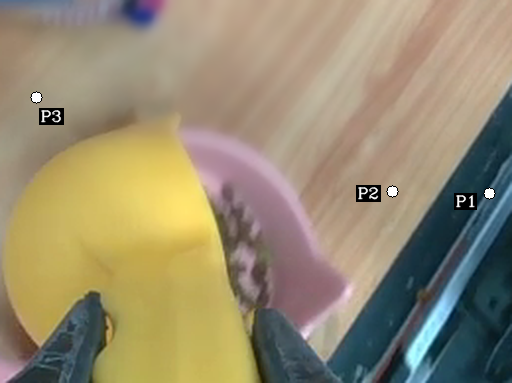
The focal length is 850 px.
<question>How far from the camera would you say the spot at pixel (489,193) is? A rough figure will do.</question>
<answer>55 centimeters</answer>
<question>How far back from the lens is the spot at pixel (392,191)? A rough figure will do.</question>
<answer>51 centimeters</answer>
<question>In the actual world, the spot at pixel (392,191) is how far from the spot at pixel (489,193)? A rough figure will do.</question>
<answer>8 centimeters</answer>
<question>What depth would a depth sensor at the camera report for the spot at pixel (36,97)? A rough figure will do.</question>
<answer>42 centimeters</answer>
